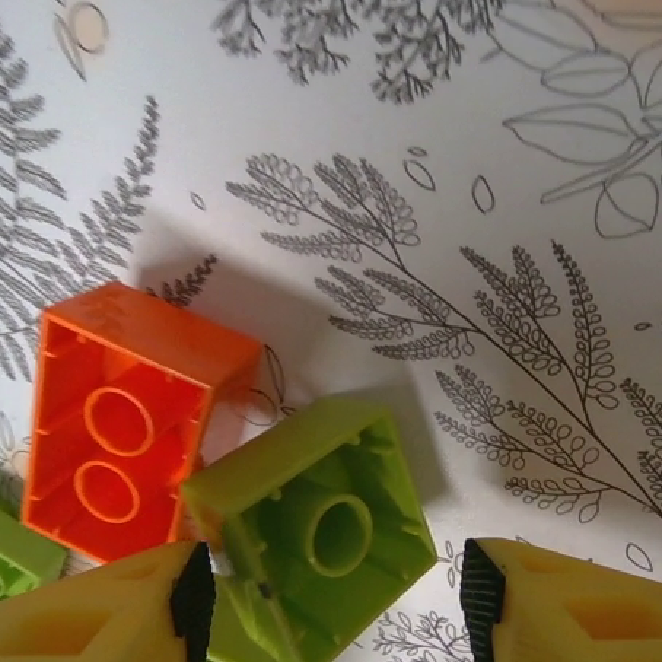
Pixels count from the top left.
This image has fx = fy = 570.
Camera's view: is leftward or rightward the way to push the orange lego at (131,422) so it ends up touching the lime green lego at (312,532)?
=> rightward
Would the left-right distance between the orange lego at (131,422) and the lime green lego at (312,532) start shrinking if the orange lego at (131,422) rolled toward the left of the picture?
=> no
